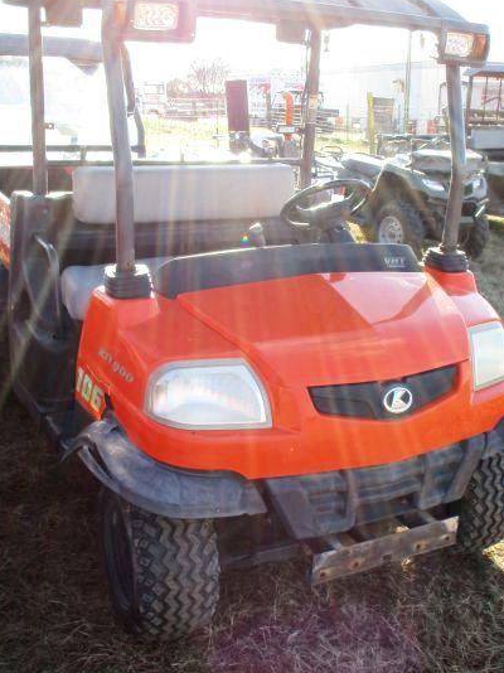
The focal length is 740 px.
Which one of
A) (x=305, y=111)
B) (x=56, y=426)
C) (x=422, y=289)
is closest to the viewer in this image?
(x=422, y=289)

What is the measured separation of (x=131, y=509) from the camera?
2058 mm

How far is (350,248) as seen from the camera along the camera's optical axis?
2351mm

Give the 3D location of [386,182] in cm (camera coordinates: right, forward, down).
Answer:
(135, 748, -155)

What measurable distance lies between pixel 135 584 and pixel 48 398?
1166mm

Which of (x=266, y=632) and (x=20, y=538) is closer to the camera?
(x=266, y=632)

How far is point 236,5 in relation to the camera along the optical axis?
204 cm

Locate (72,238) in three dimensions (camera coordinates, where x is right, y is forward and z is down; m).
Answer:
(-0.74, 3.06, -0.40)

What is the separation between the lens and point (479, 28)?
238cm

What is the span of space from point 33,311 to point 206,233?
814 millimetres

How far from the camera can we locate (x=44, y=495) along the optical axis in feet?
9.76

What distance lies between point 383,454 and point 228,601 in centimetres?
81

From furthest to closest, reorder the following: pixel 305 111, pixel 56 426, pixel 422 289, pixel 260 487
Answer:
pixel 305 111 → pixel 56 426 → pixel 422 289 → pixel 260 487

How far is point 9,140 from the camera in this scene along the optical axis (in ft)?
17.5

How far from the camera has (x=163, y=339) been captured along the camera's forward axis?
198cm

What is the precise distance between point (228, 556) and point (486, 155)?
750 cm

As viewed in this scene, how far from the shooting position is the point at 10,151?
5288 millimetres

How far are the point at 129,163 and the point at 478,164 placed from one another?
6.31 metres

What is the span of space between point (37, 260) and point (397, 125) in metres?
21.5

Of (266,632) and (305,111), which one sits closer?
(266,632)

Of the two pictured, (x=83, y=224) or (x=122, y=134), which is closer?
(x=122, y=134)

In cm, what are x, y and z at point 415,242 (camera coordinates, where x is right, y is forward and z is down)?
(153, 693, -88)

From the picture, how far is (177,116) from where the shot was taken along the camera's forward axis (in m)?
29.6
